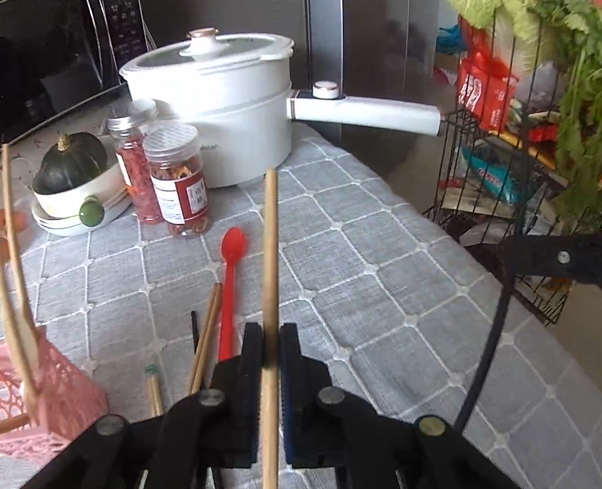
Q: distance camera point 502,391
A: 0.218 m
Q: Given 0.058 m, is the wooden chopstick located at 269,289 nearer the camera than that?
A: no
